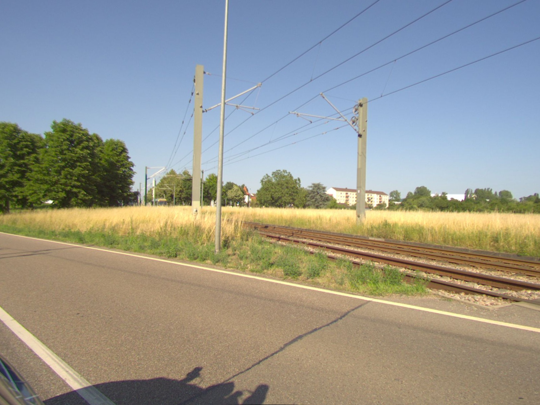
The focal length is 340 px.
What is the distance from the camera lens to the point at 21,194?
3690cm

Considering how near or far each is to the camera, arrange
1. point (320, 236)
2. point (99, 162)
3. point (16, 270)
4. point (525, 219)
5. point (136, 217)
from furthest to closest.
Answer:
point (99, 162) > point (320, 236) > point (136, 217) > point (525, 219) > point (16, 270)

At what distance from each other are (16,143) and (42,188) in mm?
8481

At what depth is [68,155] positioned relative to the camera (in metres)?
37.3

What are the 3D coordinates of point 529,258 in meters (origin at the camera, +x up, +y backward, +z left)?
(-1.50, -9.24, -7.13)

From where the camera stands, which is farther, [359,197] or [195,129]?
[359,197]

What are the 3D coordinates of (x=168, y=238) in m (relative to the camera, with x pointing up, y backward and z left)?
(-1.27, -12.28, 3.70)

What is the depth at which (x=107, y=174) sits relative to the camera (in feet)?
146

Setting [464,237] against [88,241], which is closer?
[464,237]

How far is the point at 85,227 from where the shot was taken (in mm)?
17603

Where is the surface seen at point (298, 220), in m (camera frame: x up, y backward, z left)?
(-1.19, -22.78, -1.94)

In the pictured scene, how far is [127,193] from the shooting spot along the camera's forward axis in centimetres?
4493

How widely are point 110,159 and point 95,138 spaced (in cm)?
614

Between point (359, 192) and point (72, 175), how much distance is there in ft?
106

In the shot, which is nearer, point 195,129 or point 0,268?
point 0,268

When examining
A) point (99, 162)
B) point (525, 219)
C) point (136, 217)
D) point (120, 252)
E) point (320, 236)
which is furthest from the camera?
point (99, 162)

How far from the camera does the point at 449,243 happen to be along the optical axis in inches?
494

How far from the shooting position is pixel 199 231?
38.5 feet

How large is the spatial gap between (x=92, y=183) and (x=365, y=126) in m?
33.8

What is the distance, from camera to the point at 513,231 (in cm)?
1087

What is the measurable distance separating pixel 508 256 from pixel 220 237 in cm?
903

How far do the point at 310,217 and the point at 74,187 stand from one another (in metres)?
31.4

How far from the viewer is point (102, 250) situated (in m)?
10.8
